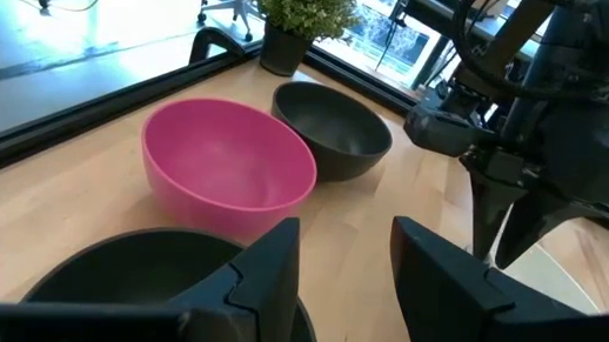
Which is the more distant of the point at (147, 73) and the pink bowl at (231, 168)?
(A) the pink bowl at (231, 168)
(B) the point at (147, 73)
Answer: B
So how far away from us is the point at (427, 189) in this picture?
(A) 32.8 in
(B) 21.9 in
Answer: B
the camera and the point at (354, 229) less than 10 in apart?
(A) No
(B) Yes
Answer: A
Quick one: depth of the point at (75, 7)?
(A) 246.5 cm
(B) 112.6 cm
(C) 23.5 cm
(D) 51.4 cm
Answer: A
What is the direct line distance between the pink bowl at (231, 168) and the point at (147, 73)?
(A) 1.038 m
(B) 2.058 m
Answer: B
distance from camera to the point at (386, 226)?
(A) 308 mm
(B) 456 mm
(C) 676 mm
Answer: B
